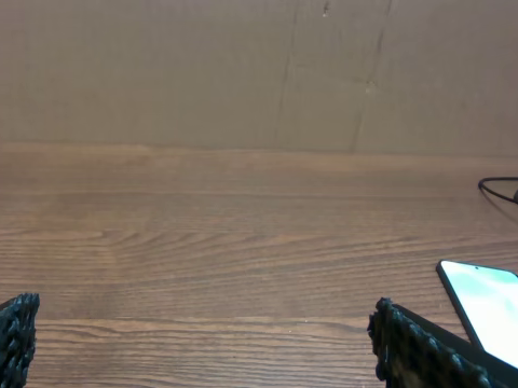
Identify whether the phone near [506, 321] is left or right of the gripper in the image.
right
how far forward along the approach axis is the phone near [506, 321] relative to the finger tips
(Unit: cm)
15.4 centimetres
